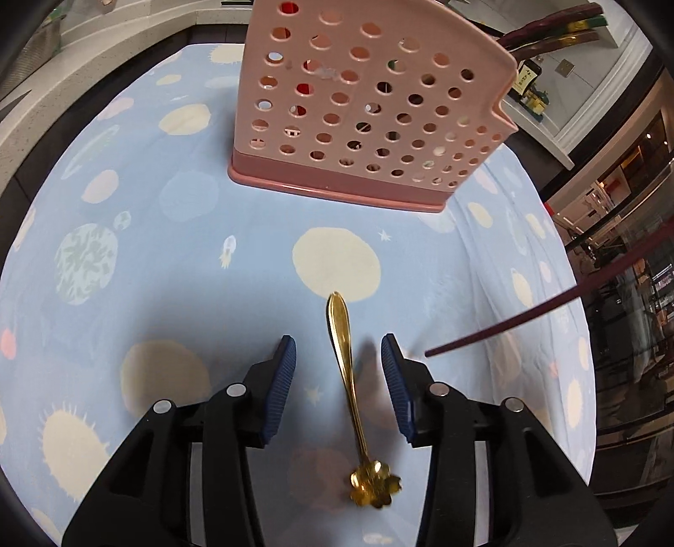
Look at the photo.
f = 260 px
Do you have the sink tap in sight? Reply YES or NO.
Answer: NO
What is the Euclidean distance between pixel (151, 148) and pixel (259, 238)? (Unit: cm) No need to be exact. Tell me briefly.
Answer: About 12 centimeters.
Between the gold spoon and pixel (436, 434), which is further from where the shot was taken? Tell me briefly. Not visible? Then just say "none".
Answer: Looks like the gold spoon.
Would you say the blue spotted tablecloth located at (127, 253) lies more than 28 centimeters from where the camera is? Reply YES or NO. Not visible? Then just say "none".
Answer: NO
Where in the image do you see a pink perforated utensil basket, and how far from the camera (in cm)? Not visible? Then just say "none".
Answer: (362, 110), 12 centimeters
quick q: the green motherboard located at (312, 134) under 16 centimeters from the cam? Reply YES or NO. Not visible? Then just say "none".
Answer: none
